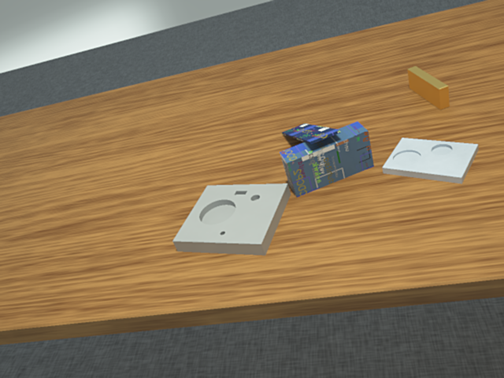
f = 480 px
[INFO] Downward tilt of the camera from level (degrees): 34 deg
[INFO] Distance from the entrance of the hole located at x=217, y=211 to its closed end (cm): 1 centimetre
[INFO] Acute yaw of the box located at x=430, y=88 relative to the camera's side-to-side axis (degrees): 77 deg
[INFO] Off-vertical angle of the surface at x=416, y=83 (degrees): 0 deg
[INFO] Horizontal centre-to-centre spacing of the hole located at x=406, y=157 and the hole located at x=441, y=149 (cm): 4 centimetres
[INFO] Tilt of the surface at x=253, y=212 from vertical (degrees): 90 deg
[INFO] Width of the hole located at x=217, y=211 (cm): 5 centimetres
